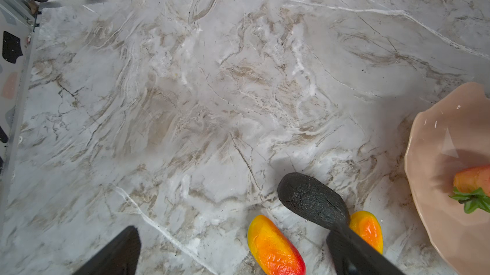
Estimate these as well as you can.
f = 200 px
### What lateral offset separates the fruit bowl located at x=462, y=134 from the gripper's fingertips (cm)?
right 33.3

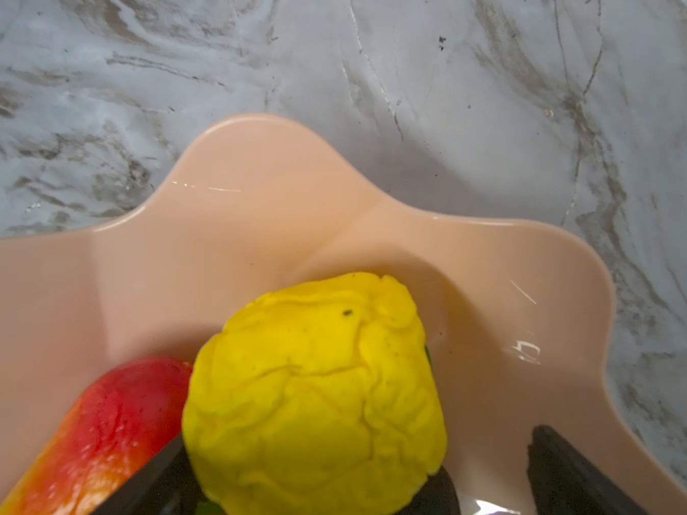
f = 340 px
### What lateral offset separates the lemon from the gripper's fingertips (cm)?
left 1.1

